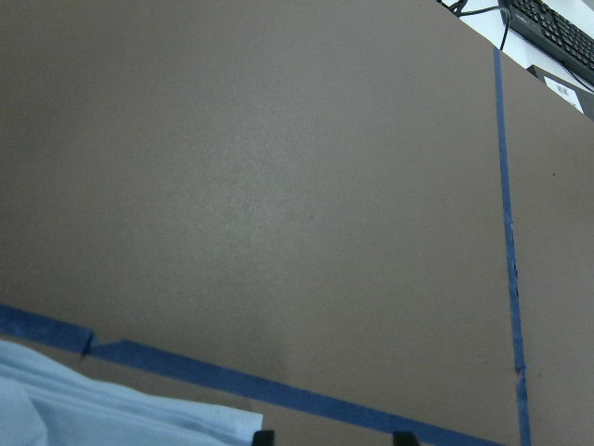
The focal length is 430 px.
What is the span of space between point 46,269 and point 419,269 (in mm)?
214

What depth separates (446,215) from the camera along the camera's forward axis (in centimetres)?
32.1

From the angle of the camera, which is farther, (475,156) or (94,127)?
(475,156)

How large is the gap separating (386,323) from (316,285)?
0.051 metres

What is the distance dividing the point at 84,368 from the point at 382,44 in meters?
0.322

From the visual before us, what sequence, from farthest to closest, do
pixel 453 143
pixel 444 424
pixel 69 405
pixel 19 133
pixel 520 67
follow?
pixel 520 67 → pixel 453 143 → pixel 444 424 → pixel 19 133 → pixel 69 405

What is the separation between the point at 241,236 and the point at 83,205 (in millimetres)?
76

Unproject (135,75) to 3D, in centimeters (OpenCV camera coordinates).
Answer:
(-8.7, -7.8, 22.9)

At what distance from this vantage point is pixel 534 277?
0.348 m

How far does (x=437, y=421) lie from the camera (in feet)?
0.809

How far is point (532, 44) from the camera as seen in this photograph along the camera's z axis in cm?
70.9

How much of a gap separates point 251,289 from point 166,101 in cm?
11.1

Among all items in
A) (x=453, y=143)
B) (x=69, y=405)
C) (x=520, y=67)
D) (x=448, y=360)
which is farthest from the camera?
(x=520, y=67)

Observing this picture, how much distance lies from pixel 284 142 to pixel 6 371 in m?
0.180

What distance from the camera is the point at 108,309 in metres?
0.180

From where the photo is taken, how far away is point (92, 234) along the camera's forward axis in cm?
18.8

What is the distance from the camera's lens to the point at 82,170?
0.644 feet

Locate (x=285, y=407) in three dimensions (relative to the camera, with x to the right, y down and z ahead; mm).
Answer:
(-6, 88, 204)

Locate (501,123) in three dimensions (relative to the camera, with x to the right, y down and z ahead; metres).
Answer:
(0.197, -0.095, 0.414)

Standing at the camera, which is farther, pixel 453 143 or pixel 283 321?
pixel 453 143

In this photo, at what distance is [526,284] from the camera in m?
0.339

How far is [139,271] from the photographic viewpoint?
19.3 cm

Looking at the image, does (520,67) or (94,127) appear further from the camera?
(520,67)
